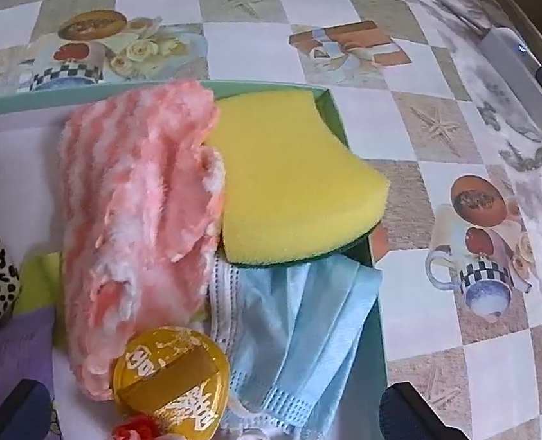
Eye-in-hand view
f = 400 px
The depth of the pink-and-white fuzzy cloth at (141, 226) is 13.4 centimetres.
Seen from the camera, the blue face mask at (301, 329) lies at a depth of 16.1 centimetres.
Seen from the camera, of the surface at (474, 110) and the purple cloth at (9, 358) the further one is the surface at (474, 110).
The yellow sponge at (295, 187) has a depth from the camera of 16.3 centimetres.
